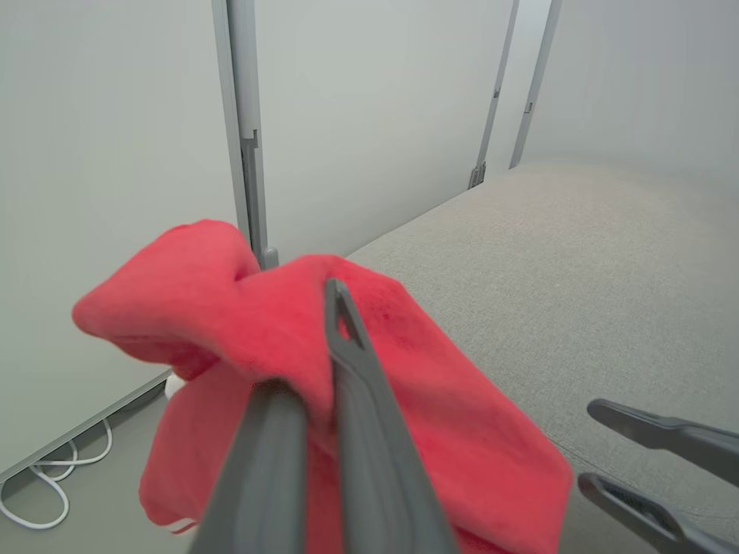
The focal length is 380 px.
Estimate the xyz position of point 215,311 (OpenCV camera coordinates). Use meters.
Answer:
(-0.035, 0.008, 0.082)

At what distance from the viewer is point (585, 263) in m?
0.586

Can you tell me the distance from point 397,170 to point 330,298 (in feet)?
3.496

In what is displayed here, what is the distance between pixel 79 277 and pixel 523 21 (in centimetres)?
143.5

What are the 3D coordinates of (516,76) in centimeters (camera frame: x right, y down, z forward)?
(50.9, -69.6, 132.2)

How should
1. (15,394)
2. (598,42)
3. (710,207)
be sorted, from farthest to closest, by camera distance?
(598,42) → (710,207) → (15,394)

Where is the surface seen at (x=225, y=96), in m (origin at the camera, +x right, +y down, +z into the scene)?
(-0.241, -0.306, 0.602)

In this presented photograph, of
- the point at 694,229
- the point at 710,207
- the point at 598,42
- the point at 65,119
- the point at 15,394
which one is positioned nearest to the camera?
the point at 65,119

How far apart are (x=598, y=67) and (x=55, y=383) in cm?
154.3

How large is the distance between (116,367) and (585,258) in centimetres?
79.7

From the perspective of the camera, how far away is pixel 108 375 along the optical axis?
0.621 meters

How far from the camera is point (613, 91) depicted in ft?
3.761

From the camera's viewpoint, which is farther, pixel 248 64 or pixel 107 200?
pixel 248 64

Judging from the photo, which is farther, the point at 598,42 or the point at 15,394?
the point at 598,42

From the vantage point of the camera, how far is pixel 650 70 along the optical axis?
1065 mm

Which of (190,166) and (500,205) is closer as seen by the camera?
(190,166)

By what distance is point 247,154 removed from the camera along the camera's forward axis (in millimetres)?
687

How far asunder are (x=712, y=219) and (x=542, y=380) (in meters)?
0.672

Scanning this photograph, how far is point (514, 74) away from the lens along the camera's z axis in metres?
1.327

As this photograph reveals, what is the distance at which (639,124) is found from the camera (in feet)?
3.734

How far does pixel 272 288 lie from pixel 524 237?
62.4 cm

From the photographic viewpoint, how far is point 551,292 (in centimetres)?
52.0

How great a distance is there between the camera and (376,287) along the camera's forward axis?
0.111 metres
